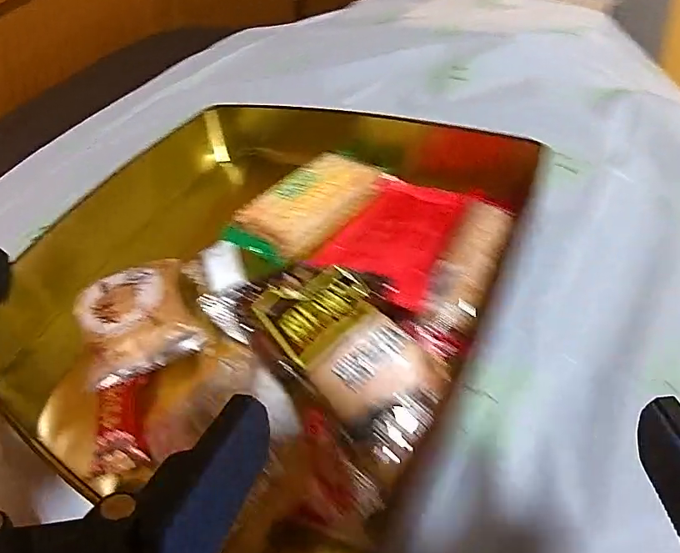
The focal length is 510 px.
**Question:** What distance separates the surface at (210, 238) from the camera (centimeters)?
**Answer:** 34.3 cm

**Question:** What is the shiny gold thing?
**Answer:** An open metal tin or box

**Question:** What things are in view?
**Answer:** There are several wrapped snacks in a gold-coloured tin, a pale cloth or sheet around it, and dark gripper fingers.

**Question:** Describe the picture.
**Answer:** A blurry view from a gripper shows a gold-coloured tin holding assorted wrapped snacks, surrounded by a pale, wrinkled covering with green marks.

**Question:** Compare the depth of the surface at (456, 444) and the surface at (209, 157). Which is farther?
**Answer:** the surface at (209, 157)

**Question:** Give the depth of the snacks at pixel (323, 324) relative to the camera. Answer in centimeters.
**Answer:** 20.0 cm

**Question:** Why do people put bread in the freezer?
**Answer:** Freezing bread slows spoilage, so it keeps for much longer.

